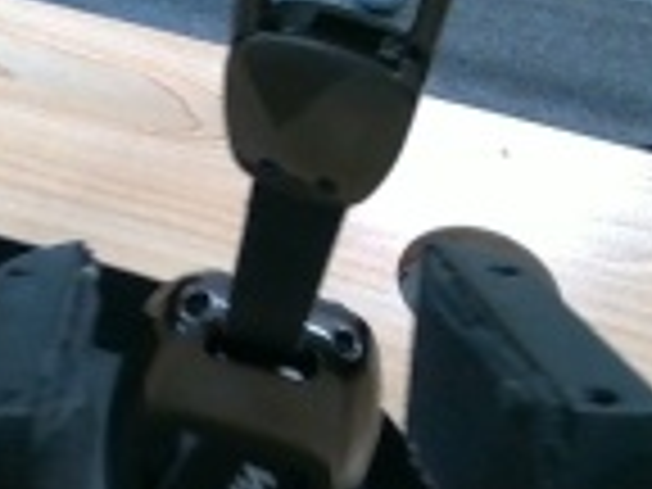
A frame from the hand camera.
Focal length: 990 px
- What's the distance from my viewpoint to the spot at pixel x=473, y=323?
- 9.3 cm
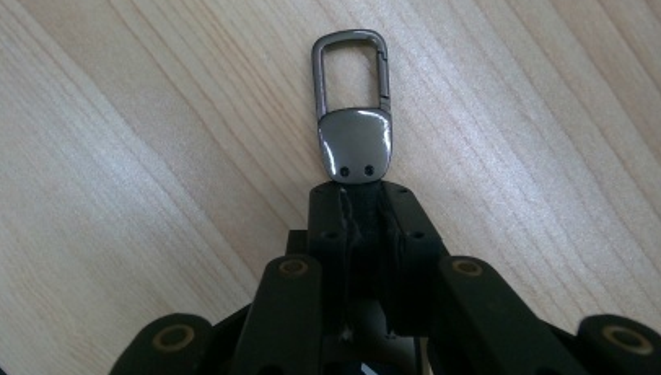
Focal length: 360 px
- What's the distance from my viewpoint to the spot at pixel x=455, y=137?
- 10.8 cm
